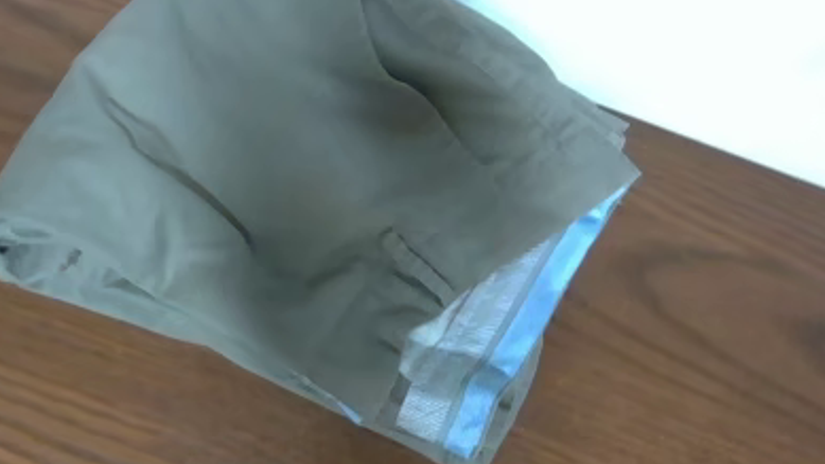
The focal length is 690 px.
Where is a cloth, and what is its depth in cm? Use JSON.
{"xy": [308, 155], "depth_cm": 35.6}
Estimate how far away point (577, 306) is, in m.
0.388
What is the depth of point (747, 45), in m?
0.357
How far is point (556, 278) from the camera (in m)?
0.355
